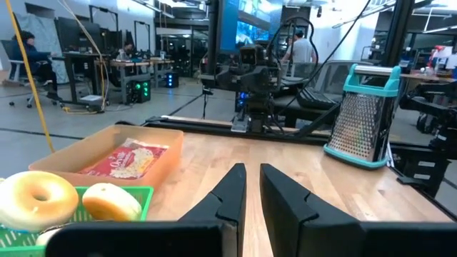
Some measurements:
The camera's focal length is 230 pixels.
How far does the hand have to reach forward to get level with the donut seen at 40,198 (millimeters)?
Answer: ~138 millimeters
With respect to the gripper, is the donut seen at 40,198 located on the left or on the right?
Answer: left
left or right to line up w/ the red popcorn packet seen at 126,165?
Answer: left
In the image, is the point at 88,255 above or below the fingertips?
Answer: below
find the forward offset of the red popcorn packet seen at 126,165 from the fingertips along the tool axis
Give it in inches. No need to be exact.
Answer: ~12 inches
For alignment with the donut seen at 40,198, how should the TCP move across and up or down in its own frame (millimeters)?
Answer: 244 millimeters to the left, 118 millimeters down
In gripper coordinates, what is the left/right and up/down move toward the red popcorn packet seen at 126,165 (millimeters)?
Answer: 212 millimeters to the left, 158 millimeters down
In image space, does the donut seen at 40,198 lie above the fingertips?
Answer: no
